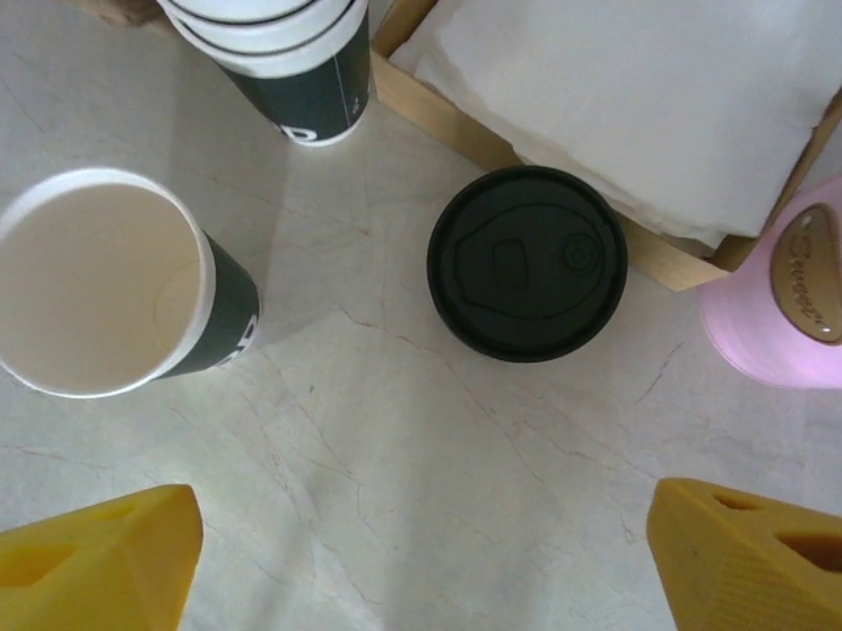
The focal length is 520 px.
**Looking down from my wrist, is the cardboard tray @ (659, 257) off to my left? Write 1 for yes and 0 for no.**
0

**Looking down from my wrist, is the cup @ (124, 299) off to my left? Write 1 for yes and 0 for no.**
1

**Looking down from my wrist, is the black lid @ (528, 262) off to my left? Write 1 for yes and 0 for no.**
0

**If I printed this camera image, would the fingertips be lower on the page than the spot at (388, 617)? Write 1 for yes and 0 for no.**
0.

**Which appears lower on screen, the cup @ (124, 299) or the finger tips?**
The finger tips are lower in the frame.

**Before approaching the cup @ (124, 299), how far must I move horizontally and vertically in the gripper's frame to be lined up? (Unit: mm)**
Go 152 mm to the left and 36 mm down.

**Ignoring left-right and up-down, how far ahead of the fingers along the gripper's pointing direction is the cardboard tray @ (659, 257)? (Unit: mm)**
Still 184 mm.

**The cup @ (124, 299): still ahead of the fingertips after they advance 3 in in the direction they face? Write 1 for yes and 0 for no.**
1

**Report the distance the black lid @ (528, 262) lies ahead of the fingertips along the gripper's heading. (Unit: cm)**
Close to 14.1 cm.

